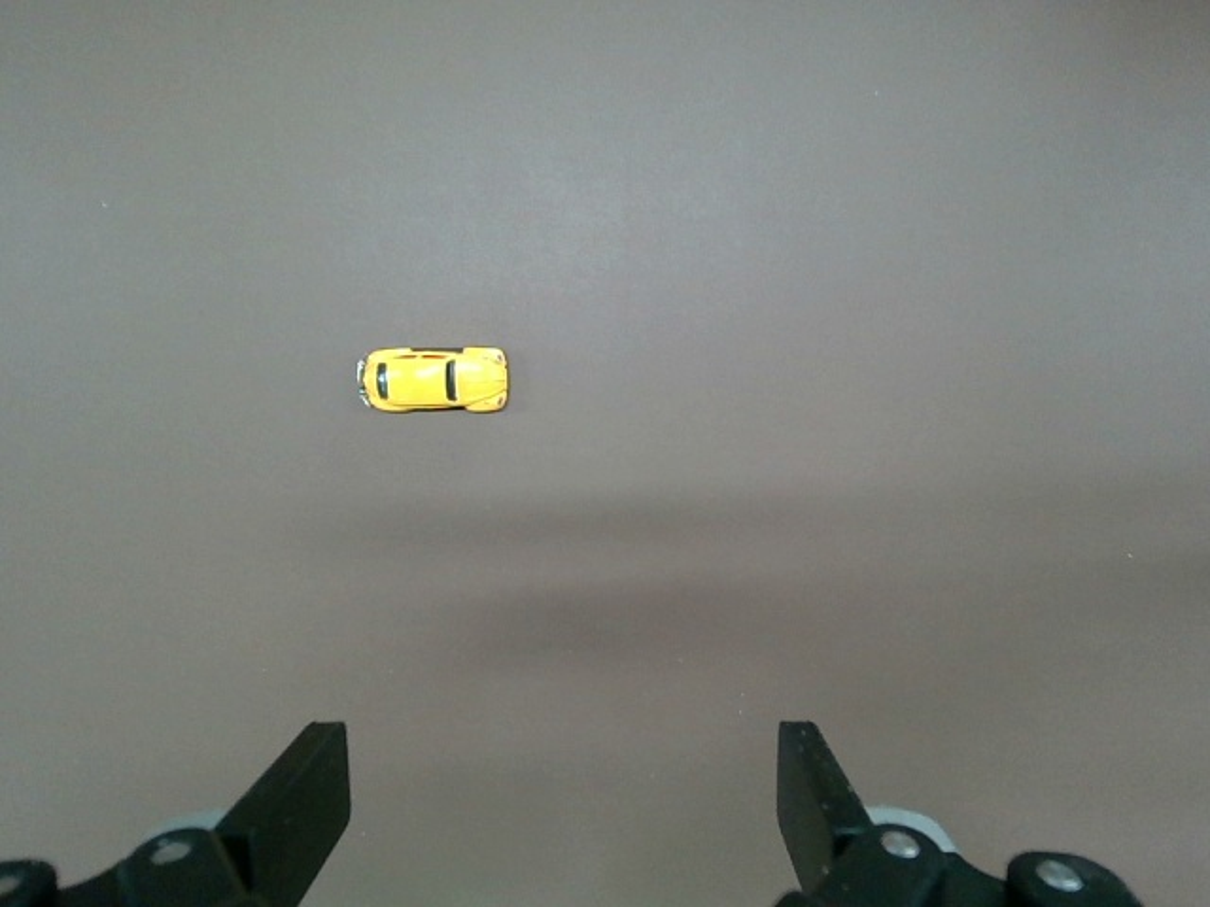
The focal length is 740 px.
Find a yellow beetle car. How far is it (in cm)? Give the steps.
Position in the image: (435, 380)
Edge pixels: (358, 380), (507, 380)
Apparent size = 507 - 358 = 149 px
Actual size ≈ 10.9 cm
Depth = focal length · actual size / apparent size = 740 · 10.9 / 149 = 54.1 cm
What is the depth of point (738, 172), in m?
0.538
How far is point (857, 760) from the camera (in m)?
0.621
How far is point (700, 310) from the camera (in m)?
0.554
